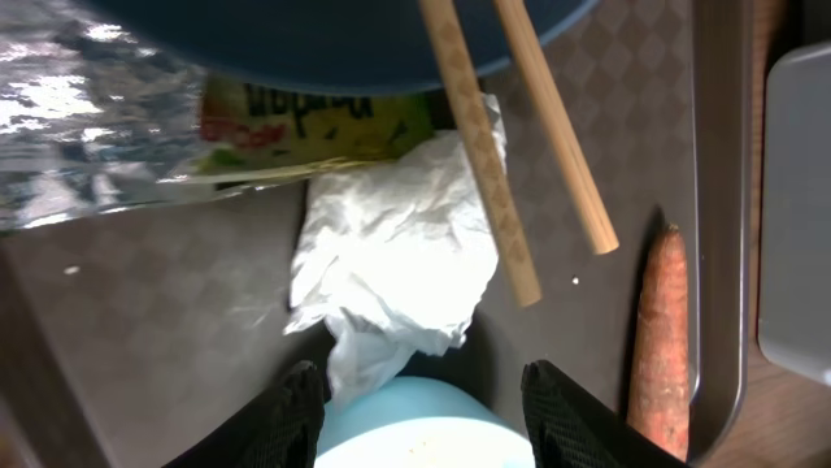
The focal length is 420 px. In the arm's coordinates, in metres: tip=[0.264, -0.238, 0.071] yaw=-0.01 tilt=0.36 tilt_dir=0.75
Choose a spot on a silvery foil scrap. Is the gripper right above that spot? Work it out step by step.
Silvery foil scrap: at (99, 95)
Going straight down, the gripper lands at: (371, 294)
Offset right in the picture ≈ -0.077 m
Offset up in the picture ≈ 0.066 m
Picture right, in the arm's axes = (cos(yaw), sin(yaw)) = (cos(-0.01), sin(-0.01)) = (1.000, -0.010)
Picture up, in the arm's axes = (-sin(yaw), cos(yaw)) = (0.010, 1.000)
Move = offset right · picture right + offset up · picture up = -0.077 · (1.000, -0.010) + 0.066 · (0.010, 1.000) = (-0.076, 0.067) m
Goal = tip + move = (0.264, -0.238) + (-0.076, 0.067) = (0.188, -0.171) m
Distance to move = √((-0.076)² + 0.067²) = 0.101 m
Lined up (within 0.02 m)? 0.101 ≥ 0.02, so no
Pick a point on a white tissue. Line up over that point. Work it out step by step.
White tissue: at (394, 265)
Going straight down, the gripper lands at: (371, 294)
Offset right in the picture ≈ 0.007 m
Offset up in the picture ≈ 0.012 m
Picture right, in the arm's axes = (cos(yaw), sin(yaw)) = (cos(-0.01), sin(-0.01)) = (1.000, -0.010)
Picture up, in the arm's axes = (-sin(yaw), cos(yaw)) = (0.010, 1.000)
Move = offset right · picture right + offset up · picture up = 0.007 · (1.000, -0.010) + 0.012 · (0.010, 1.000) = (0.007, 0.012) m
Goal = tip + move = (0.264, -0.238) + (0.007, 0.012) = (0.271, -0.226) m
Distance to move = √(0.007² + 0.012²) = 0.014 m
Lined up before moving (within 0.02 m)? 0.014 < 0.02, so yes
